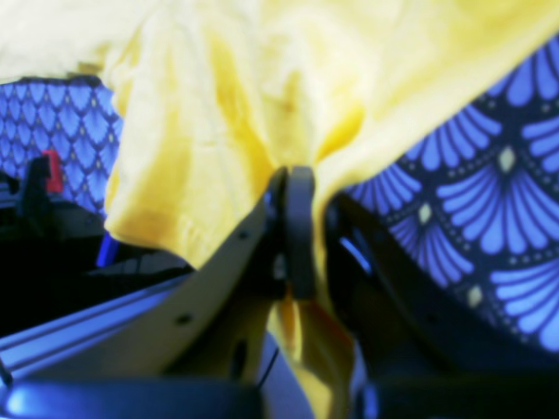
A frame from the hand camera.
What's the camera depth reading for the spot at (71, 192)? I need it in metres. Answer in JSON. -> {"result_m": 0.269}
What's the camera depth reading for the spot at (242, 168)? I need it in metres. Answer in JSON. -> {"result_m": 0.128}
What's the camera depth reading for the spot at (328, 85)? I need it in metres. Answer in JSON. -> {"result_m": 0.102}
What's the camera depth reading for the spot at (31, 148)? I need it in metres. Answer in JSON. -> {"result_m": 0.309}
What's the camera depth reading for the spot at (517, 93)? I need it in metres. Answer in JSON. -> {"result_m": 0.074}
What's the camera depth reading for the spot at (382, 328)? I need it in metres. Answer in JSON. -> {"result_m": 0.069}
